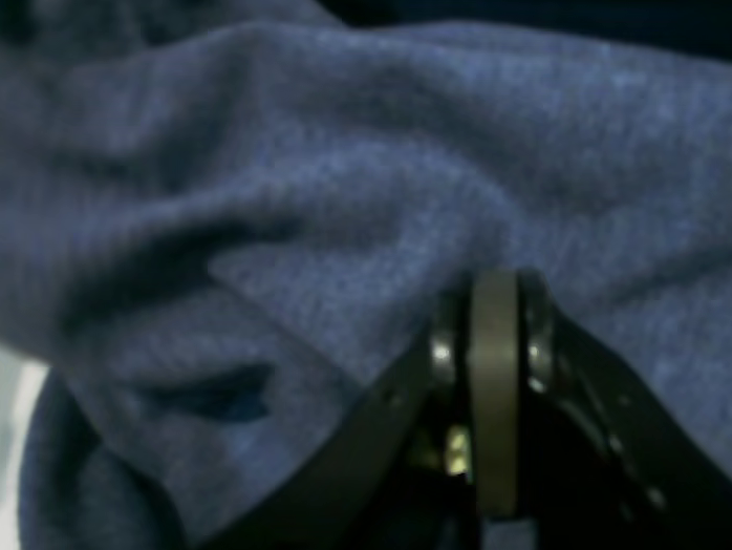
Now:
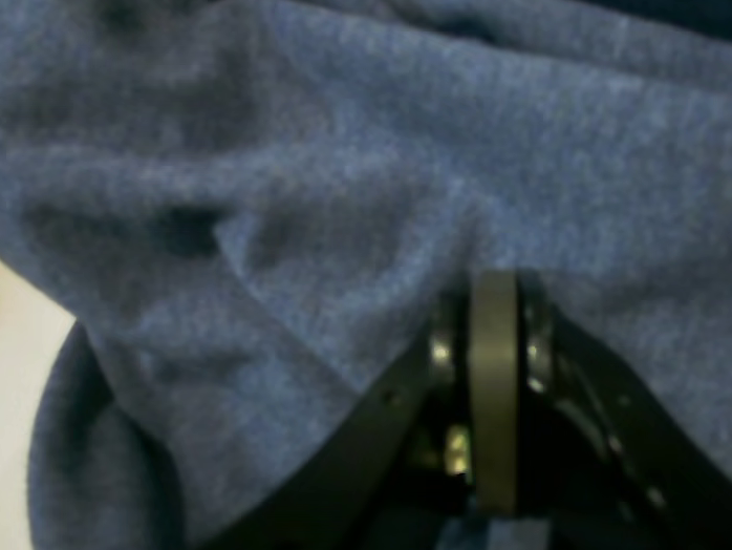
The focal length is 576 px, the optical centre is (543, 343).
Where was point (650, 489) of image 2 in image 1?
on the gripper
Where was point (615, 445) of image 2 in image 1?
on the gripper
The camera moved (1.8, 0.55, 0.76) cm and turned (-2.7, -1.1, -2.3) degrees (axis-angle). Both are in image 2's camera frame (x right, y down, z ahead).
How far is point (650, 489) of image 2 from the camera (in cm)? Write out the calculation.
Match in image 1: it moves with the camera, so can't triangulate
Depth by eye: about 6.7 cm
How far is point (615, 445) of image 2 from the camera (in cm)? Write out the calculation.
Match in image 1: it moves with the camera, so can't triangulate
Depth by eye: about 7.5 cm
